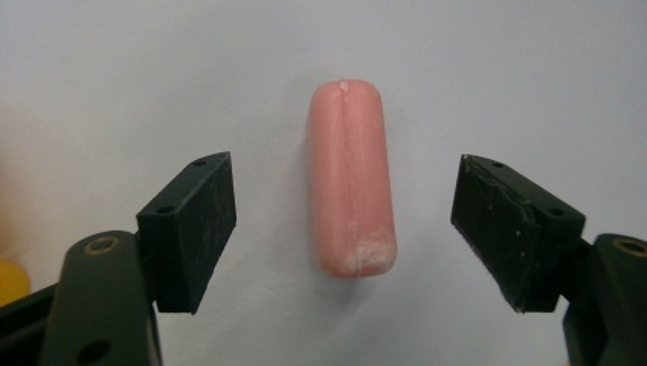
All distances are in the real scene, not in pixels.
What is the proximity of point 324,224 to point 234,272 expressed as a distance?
0.214 feet

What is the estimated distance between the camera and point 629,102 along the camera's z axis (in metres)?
0.21

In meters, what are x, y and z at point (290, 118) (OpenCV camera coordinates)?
(-0.017, -0.035, 0.181)

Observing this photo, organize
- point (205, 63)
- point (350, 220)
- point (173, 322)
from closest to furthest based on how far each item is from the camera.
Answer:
point (350, 220) → point (173, 322) → point (205, 63)

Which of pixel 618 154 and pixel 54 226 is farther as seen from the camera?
pixel 618 154

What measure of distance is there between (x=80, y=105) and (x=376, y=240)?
166mm

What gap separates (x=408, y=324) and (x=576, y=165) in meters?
0.14

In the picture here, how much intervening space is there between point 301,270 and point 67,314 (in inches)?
4.63

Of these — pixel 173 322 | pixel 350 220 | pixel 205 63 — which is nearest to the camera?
pixel 350 220

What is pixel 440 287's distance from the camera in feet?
0.56

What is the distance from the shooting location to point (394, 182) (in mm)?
179

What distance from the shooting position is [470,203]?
0.323 ft

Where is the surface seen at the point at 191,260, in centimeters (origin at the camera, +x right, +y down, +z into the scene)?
(-3.1, 1.8, 7.8)

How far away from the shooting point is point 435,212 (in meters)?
0.18

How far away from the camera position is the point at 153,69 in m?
0.18

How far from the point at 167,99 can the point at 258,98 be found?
0.159 feet

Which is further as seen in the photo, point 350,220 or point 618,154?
point 618,154

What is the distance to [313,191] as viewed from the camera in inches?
5.22

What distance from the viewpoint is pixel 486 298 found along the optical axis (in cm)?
17.1

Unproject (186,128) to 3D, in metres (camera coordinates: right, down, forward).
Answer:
(-0.071, -0.028, 0.174)

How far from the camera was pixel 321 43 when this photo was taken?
7.55 inches

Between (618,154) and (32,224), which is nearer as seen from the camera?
(32,224)

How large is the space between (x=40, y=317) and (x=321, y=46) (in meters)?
0.17
